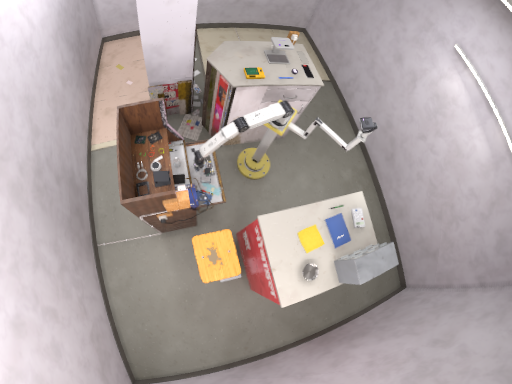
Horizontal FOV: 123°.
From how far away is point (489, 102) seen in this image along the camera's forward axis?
120.7cm

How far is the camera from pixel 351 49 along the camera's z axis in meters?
2.691

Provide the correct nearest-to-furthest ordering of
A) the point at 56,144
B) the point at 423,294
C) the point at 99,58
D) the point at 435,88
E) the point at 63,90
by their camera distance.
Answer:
the point at 56,144, the point at 63,90, the point at 435,88, the point at 423,294, the point at 99,58

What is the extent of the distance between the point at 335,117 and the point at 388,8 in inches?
66.70

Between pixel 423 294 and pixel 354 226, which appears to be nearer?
pixel 354 226

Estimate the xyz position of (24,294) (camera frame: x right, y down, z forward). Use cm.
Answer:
(-120.9, 53.5, 73.2)

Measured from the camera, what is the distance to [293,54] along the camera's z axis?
1864 millimetres

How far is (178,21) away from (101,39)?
227.5 centimetres

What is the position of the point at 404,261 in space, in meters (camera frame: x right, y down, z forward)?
(1.915, 0.896, 2.561)

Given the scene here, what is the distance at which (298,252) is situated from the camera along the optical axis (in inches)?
57.24

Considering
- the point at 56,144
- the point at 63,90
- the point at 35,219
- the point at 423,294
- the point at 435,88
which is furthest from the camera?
the point at 423,294

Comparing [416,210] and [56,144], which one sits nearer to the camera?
[56,144]

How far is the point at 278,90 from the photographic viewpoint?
1810mm

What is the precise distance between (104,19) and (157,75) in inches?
73.63

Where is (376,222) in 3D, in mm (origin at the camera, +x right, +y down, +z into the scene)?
(1557, 394, 2785)

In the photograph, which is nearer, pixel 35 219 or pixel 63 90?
pixel 35 219

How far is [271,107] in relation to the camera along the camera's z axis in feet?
4.621

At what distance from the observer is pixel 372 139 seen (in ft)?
9.229

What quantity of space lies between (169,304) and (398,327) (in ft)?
7.105

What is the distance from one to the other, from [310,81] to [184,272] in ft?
6.763

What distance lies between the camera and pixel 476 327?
1.007 metres

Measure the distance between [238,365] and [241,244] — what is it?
4.018ft

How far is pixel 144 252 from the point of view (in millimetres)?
2067
